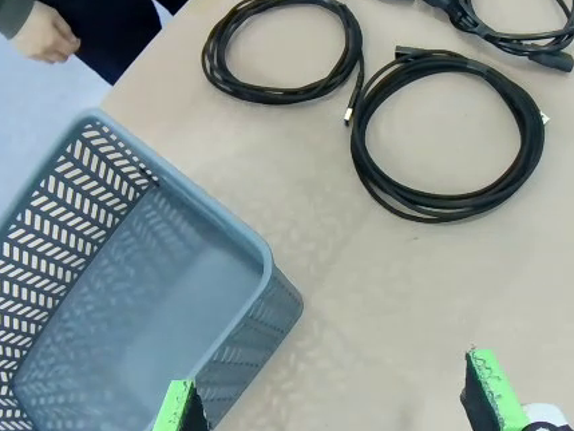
Question: How much more distant from the viewpoint is the surface at (91,296) than the surface at (335,327)?
Answer: 75 mm.

Question: Depth to the surface at (114,396), please.
Answer: 419 mm.

Question: Let me check the distance from the surface at (335,327) to the surface at (91,51).
Answer: 761 mm.

Question: Taking 160 mm as the threshold, is the surface at (452,359) beyond it from the camera?
Answer: Yes.

Question: Which one's further back, the surface at (335,367) or the surface at (91,51)?
Answer: The surface at (91,51).

